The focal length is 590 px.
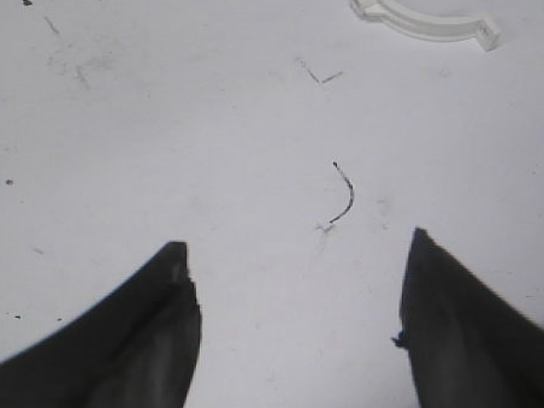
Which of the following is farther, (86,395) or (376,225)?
(376,225)

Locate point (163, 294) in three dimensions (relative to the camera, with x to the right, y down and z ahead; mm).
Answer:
(-18, 15, 99)

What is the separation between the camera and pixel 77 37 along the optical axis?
0.420 metres

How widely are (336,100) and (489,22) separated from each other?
119 mm

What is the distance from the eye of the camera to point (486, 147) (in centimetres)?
38.0

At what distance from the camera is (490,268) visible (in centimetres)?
35.1

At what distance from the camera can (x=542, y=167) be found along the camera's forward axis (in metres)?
0.374

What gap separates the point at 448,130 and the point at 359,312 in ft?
0.444

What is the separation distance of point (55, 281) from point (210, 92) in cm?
15.2

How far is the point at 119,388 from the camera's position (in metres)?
0.081

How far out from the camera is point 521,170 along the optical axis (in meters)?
0.373

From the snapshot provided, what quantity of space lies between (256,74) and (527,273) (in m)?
0.216

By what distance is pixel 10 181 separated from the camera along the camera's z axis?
15.07 inches

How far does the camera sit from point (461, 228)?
0.361m

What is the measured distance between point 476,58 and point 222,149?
0.190 metres

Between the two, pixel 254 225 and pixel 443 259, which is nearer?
pixel 443 259

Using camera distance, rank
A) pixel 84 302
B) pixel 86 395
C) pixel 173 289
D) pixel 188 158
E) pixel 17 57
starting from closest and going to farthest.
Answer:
pixel 86 395, pixel 173 289, pixel 84 302, pixel 188 158, pixel 17 57

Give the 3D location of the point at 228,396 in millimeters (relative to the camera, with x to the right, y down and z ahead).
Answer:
(-23, 102, 331)

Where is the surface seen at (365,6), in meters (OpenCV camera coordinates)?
(0.066, -0.140, 0.407)

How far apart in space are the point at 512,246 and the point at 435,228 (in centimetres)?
4.7

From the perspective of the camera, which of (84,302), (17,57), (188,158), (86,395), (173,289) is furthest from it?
(17,57)

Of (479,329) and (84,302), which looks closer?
(479,329)

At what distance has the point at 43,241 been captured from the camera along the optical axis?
36.7 cm
